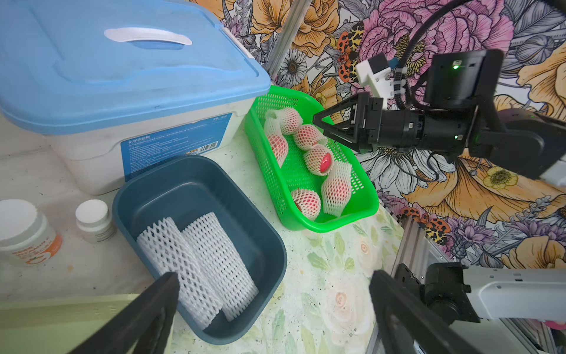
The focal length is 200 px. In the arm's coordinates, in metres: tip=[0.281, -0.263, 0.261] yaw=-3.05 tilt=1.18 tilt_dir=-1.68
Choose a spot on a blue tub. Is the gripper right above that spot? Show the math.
Blue tub: pixel (270, 244)
Going straight down, the gripper lands at: (201, 316)
Error right in the picture ≈ 0.093 m
Error up in the picture ≈ 0.099 m
Picture right, in the arm's axes = (cos(yaw), sin(yaw)) = (cos(-3.05), sin(-3.05)) = (-0.996, -0.091)
Picture up, in the arm's axes = (-sin(yaw), cos(yaw)) = (0.091, -0.996)
Move = error right × picture right + error up × picture up = 0.093 × (-0.996, -0.091) + 0.099 × (0.091, -0.996) = (-0.084, -0.107) m
Goal = tip + move = (0.281, -0.263) + (-0.084, -0.107) = (0.197, -0.370) m
Length of the move = √((-0.084)² + (-0.107)²) = 0.136 m
Lined up (within 0.02 m)? 0.136 ≥ 0.02, so no
